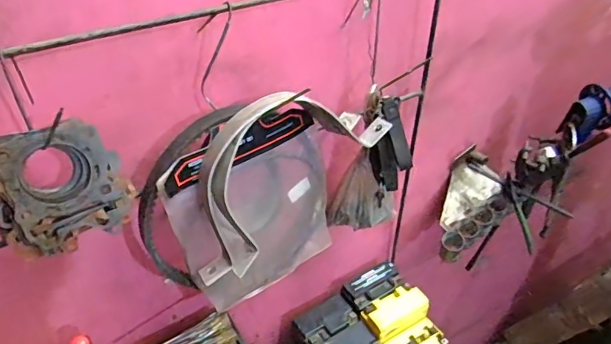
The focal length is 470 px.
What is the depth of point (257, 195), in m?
0.577
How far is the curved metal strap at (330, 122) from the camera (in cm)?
58.8
